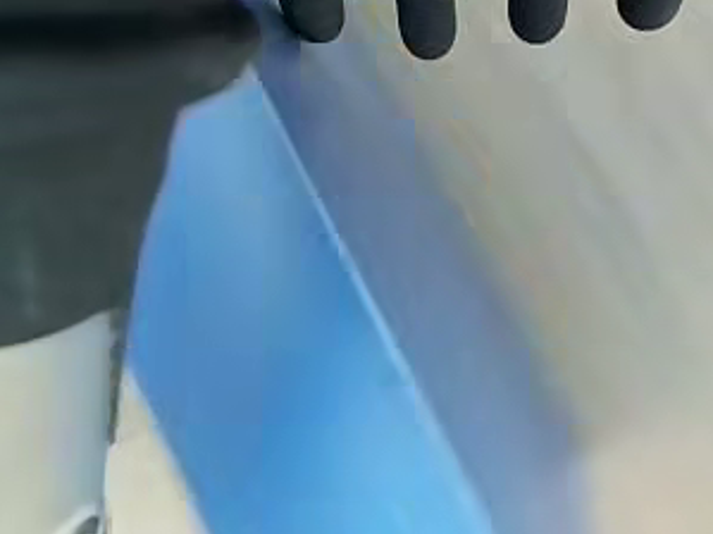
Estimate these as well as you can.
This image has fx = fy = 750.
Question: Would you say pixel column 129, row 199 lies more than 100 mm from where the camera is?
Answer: nope

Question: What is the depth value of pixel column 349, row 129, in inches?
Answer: 6.4 in

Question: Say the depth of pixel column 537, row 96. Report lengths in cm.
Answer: 24.9 cm

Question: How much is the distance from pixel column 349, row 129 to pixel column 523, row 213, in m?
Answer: 0.132 m

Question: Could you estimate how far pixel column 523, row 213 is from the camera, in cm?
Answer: 27.8 cm

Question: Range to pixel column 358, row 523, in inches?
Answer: 4.9 in

